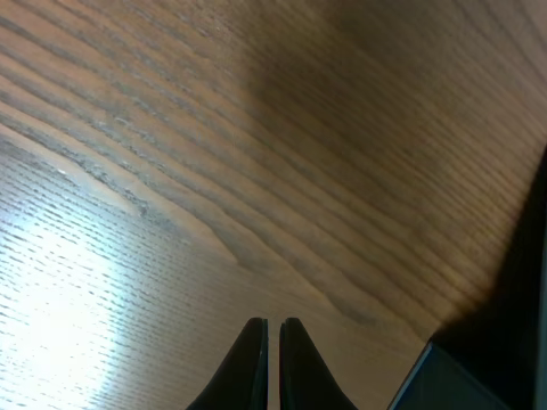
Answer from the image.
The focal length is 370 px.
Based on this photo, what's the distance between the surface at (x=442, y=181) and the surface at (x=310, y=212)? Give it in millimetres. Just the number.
90
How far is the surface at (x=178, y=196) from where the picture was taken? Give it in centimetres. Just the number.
20.1
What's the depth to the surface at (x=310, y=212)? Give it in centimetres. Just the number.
22.1
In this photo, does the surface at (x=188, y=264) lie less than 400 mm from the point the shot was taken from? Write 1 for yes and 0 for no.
1
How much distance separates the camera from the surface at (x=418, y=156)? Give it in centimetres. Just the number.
22.9
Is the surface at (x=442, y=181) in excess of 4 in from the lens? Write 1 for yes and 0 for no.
1
